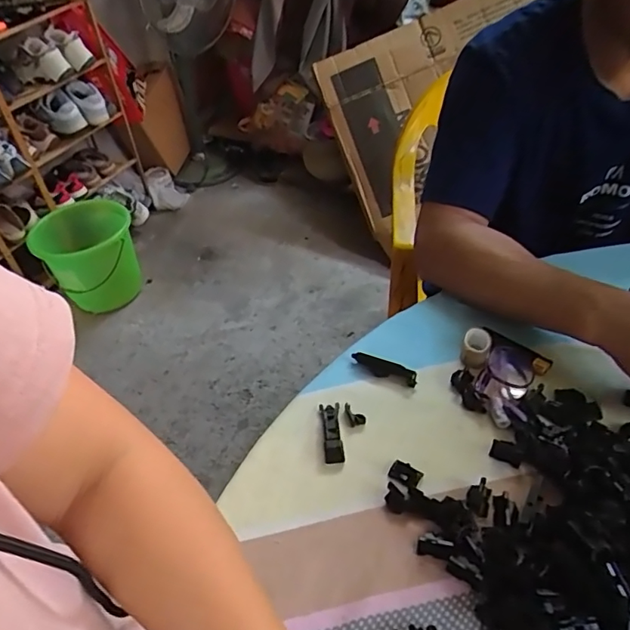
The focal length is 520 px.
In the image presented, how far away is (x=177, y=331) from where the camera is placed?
1842mm

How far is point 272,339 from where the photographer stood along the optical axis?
1.751 m

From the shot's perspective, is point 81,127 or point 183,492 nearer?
point 183,492

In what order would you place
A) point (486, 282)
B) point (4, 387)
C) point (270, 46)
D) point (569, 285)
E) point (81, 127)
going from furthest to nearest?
point (270, 46), point (81, 127), point (486, 282), point (569, 285), point (4, 387)

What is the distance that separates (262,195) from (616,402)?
2219 millimetres

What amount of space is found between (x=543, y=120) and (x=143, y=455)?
69.8 cm

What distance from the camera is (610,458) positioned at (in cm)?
44.0

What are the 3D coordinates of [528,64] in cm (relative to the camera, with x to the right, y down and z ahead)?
(27.6, -32.4, 67.2)

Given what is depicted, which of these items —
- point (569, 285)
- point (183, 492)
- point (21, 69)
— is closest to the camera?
point (183, 492)

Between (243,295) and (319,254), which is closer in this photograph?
(243,295)

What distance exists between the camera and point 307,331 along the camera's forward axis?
180.6 centimetres

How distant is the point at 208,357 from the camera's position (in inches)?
68.56

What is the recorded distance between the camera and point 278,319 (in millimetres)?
1855

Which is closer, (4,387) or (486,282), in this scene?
(4,387)

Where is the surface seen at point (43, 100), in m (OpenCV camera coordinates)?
(-1.010, -0.796, 1.931)

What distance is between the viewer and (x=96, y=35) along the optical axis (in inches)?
78.72

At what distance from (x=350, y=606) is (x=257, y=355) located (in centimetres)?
134.5

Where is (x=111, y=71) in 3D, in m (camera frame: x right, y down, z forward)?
(-0.814, -0.974, 2.077)

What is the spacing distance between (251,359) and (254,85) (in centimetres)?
165.4

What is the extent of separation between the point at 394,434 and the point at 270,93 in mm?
2346

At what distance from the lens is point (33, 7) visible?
171.9cm

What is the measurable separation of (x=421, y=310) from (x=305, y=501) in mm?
280

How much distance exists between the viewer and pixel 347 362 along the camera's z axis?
581 millimetres
